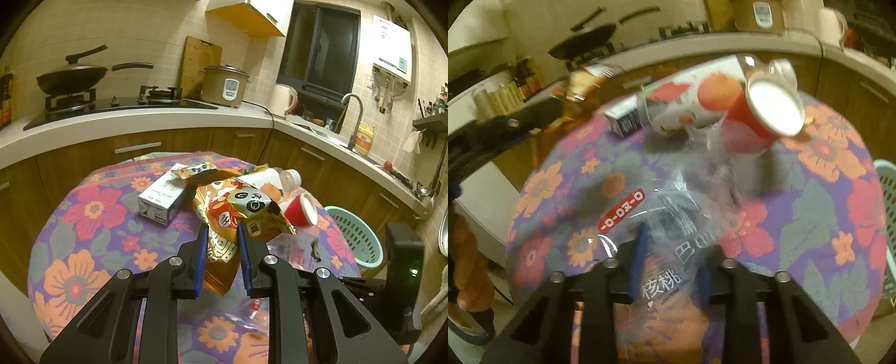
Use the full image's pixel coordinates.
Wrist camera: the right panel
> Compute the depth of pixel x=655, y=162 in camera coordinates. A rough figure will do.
0.21 m.
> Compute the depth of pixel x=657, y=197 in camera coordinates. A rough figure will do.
0.17 m.
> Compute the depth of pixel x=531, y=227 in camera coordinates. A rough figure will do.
0.19 m.
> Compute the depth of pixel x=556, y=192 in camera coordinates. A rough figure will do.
0.22 m.
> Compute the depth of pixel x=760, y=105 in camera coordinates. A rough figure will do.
0.11 m.
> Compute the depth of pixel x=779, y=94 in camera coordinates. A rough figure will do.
0.11 m.
